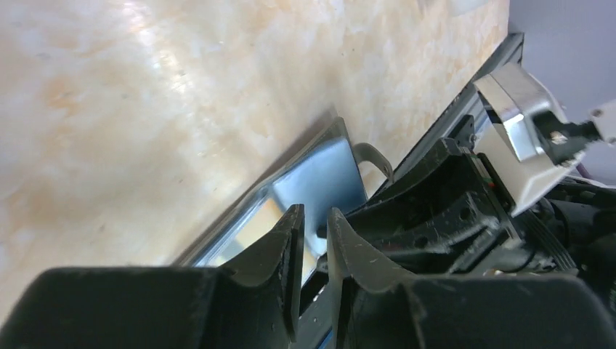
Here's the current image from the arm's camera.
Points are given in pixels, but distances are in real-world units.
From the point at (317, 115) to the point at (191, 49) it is 0.101 m.
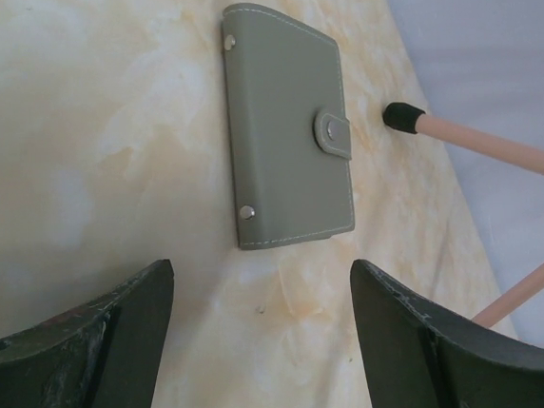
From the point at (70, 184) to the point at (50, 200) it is 0.008 m.
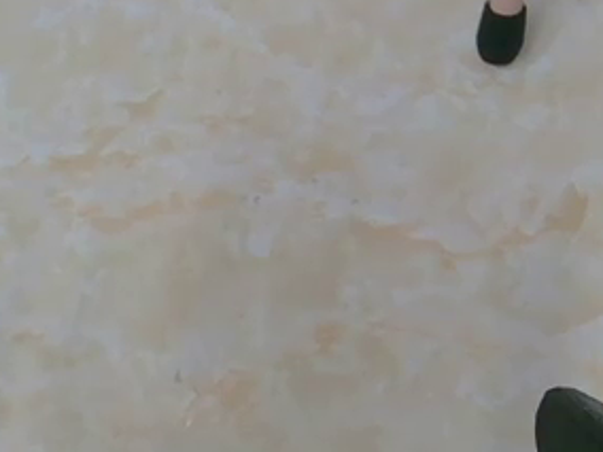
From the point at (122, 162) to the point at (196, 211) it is 0.052 m.
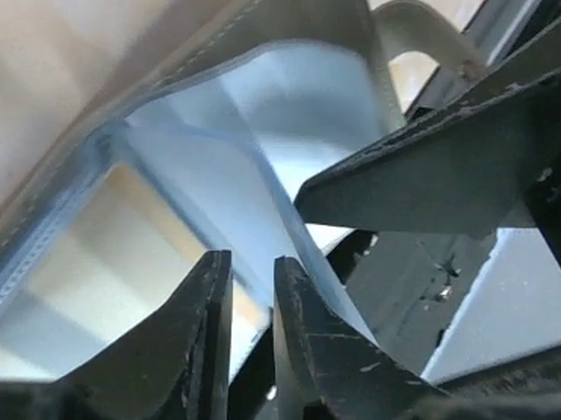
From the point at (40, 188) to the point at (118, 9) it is 0.045 m.
